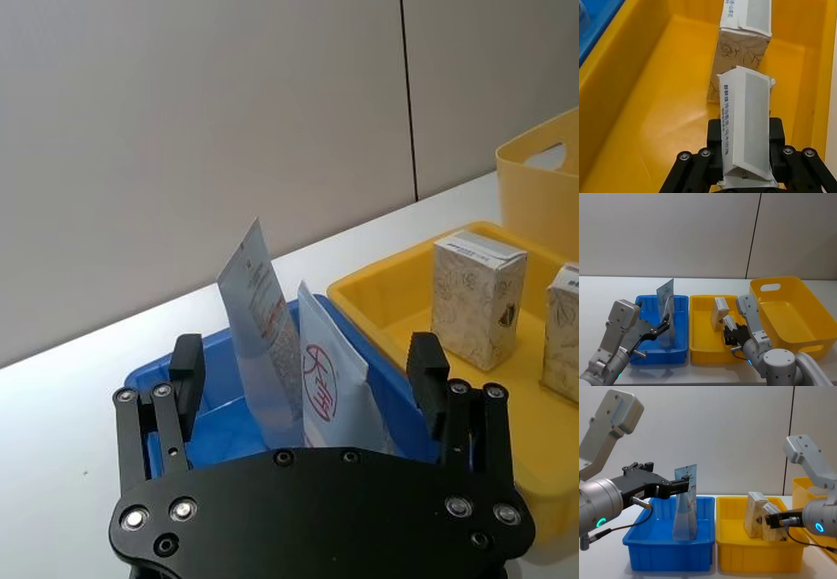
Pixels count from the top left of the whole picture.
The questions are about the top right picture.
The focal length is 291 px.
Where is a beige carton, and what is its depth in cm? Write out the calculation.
Position in the image: (746, 117)
Edges: (721, 127), (769, 126)
Size in the image = √((769 − 721)² + (127 − 126)²) = 48 px
True size ≈ 2.6 cm
Distance = focal length × true size / size in the image = 291 × 2.6 / 48 = 15.8 cm
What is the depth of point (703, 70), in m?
0.289
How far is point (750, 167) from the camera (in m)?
0.145
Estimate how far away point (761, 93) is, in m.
0.161
